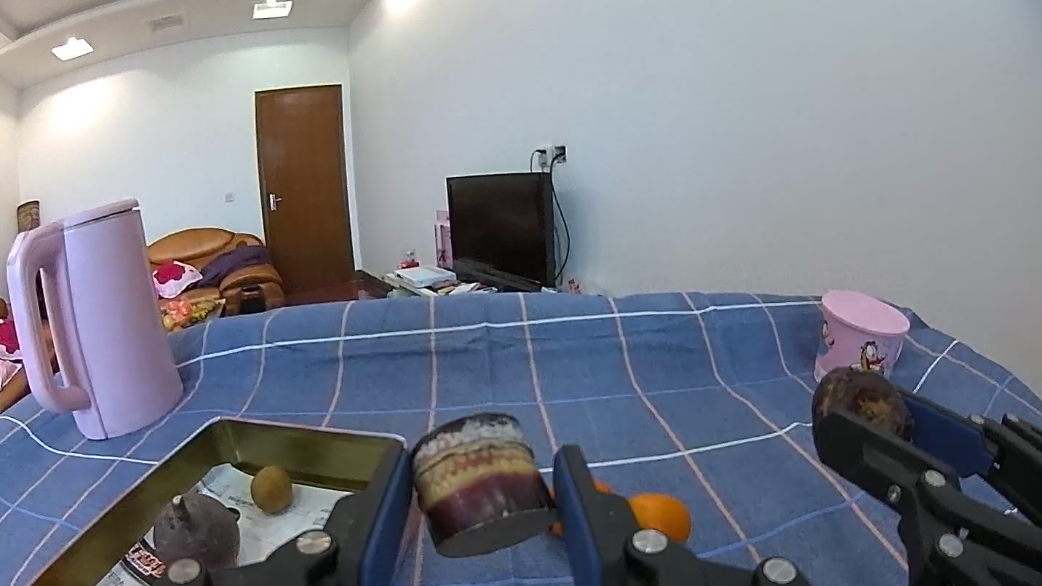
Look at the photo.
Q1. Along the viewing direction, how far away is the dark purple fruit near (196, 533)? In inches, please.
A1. 6.7 inches

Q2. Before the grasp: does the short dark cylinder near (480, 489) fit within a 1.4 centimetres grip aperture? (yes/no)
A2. no

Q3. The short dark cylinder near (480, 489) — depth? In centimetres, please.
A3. 10.0 centimetres

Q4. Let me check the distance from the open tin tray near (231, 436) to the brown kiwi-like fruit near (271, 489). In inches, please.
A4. 2.5 inches

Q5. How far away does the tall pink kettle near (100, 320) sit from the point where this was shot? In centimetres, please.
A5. 29.2 centimetres

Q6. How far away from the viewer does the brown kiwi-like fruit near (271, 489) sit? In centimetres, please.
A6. 23.5 centimetres

